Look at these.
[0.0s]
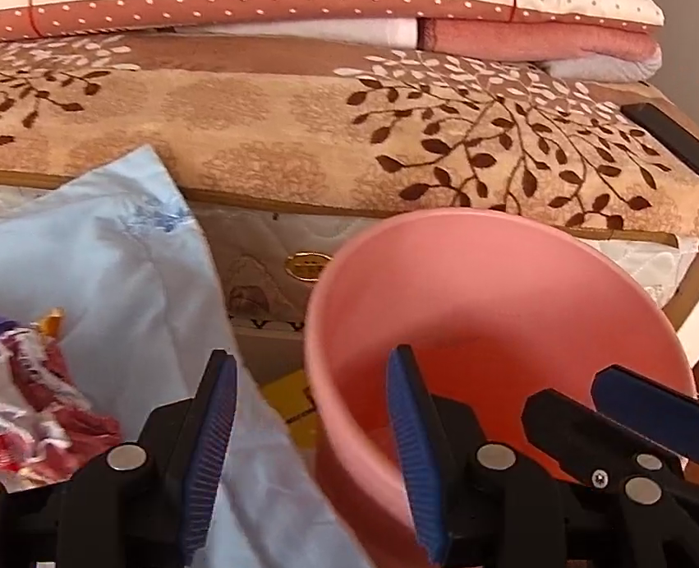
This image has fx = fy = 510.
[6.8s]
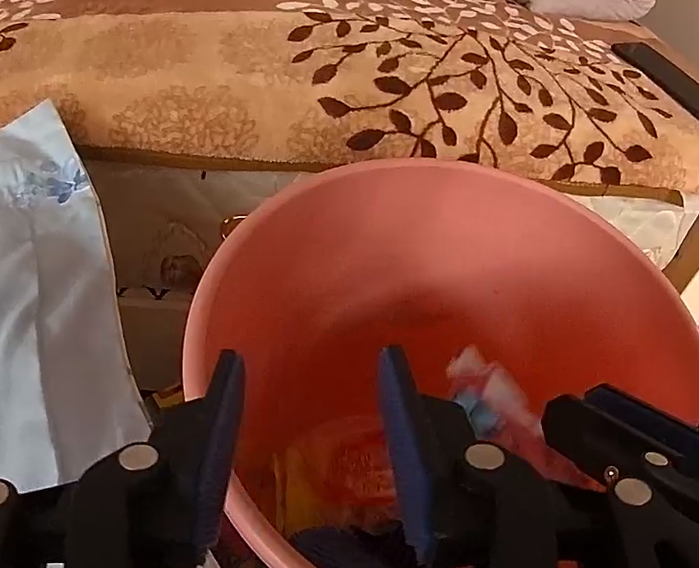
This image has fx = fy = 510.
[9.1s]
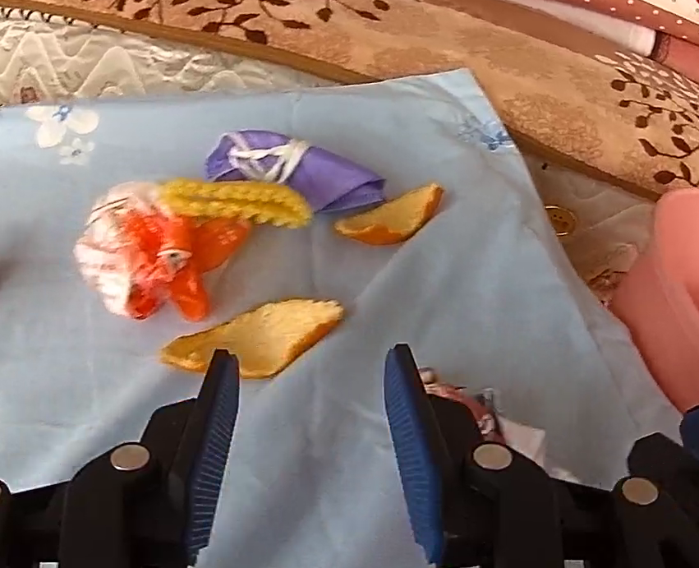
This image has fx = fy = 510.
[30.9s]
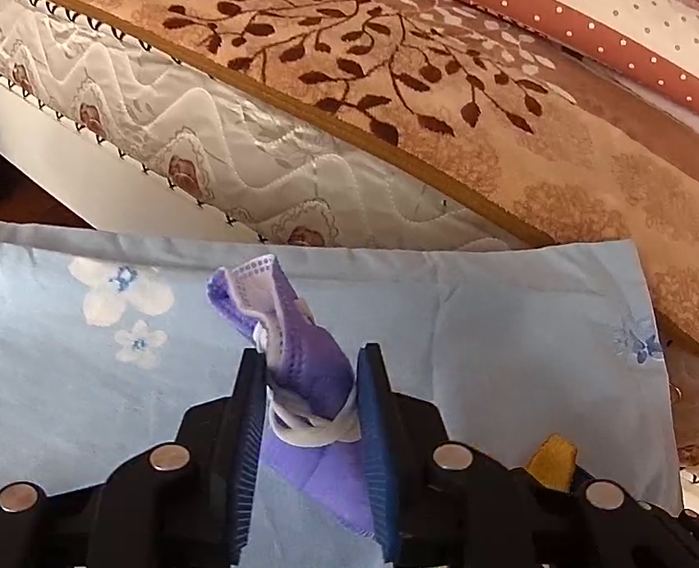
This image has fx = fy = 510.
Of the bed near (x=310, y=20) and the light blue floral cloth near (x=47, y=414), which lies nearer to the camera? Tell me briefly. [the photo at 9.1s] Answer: Looks like the light blue floral cloth.
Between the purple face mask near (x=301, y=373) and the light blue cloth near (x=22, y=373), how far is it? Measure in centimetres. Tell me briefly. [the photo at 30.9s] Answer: Around 13.7cm.
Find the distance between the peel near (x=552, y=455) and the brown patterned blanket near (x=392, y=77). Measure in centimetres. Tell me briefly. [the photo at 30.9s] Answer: Somewhere around 29.6cm.
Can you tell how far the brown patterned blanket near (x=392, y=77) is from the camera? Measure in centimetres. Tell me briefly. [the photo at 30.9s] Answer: 37.3cm.
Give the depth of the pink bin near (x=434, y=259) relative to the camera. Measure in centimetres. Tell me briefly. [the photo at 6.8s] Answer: 28.4cm.
